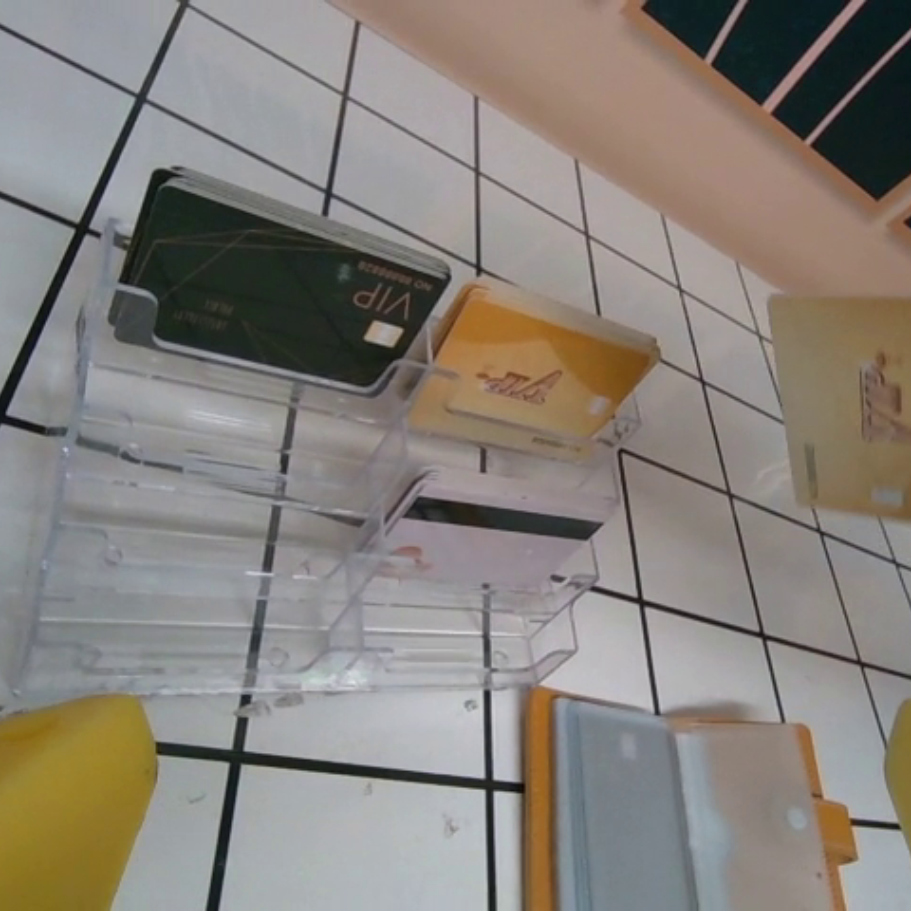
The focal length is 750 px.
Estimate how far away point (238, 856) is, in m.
0.230
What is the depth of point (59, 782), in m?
0.077
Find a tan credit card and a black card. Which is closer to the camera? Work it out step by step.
Tan credit card: pixel (891, 403), depth ≈ 19.0 cm
Black card: pixel (270, 283), depth ≈ 21.7 cm
Comparison: 19.0 < 21.7
Answer: tan credit card
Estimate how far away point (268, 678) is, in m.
0.262
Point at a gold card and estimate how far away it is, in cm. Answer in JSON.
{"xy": [532, 372], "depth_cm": 27.4}
